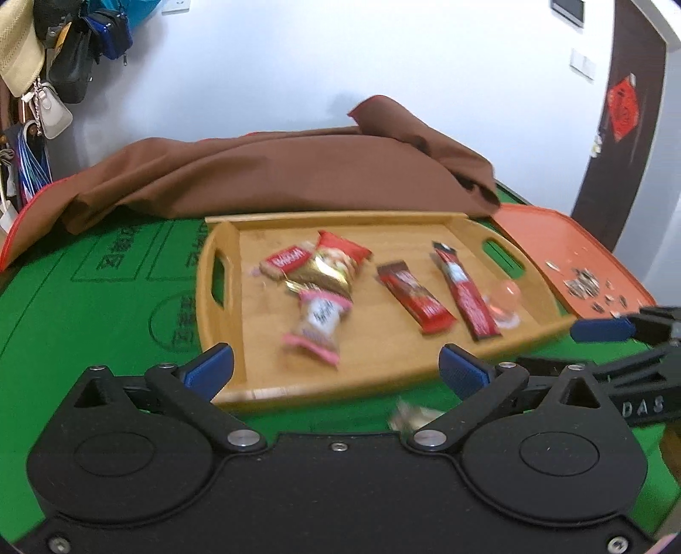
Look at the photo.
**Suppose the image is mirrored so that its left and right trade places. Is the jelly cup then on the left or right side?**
left

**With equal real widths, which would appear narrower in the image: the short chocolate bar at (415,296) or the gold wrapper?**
the short chocolate bar

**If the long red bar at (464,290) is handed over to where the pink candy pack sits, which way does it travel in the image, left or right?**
left

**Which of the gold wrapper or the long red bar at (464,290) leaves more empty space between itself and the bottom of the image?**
the long red bar

